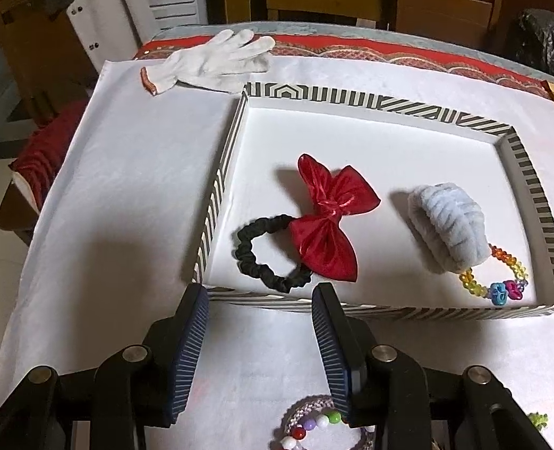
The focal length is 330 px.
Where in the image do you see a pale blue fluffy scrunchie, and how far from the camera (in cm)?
(452, 223), 23.8 cm

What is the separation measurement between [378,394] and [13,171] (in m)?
1.045

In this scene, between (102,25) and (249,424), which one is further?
(102,25)

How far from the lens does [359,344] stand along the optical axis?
0.086 metres

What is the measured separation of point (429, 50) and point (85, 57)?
88.1cm

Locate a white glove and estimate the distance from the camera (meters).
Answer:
(219, 62), 0.396 meters

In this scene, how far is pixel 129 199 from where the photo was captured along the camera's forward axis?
289 mm

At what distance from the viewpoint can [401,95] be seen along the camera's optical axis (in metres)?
0.386

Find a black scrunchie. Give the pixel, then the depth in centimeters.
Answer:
(247, 251), 25.3 centimeters

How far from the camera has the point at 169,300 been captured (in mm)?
242

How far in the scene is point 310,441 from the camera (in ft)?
0.626

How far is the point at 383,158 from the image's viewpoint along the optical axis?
32.0 centimetres

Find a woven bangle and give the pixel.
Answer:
(361, 441)

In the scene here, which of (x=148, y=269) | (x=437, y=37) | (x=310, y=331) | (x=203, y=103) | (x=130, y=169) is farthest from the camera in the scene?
(x=437, y=37)

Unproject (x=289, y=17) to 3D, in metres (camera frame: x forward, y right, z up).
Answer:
(0.854, 0.046, 0.634)

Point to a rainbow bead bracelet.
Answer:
(497, 288)

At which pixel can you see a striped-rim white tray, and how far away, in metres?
(532, 191), 0.278 metres

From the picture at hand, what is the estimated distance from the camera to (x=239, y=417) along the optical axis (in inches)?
7.83

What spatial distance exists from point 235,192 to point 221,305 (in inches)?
4.13

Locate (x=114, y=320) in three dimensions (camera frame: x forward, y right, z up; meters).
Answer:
(0.230, -0.128, -0.078)

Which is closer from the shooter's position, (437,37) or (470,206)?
(470,206)

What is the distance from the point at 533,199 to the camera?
10.92 inches

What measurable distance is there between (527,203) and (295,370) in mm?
301
